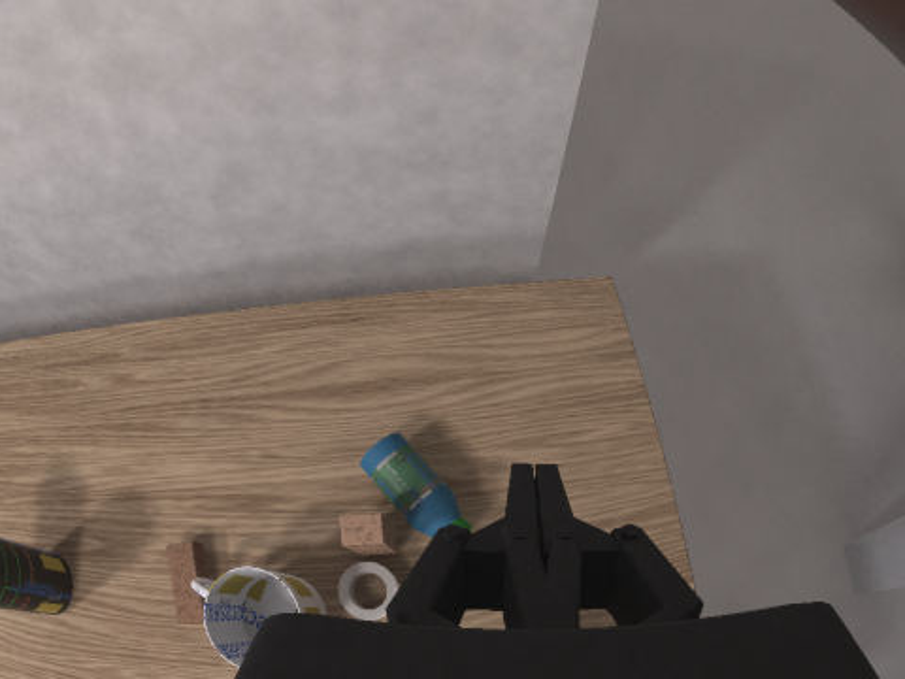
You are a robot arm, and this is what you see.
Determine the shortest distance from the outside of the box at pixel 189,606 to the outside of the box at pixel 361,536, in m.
0.148
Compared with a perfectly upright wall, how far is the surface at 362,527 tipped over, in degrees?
90
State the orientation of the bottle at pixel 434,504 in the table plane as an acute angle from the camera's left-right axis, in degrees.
49
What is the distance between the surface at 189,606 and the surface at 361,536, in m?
0.188
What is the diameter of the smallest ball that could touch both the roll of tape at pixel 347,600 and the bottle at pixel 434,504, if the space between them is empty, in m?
0.041
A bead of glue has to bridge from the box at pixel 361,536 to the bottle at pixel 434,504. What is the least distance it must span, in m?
0.011
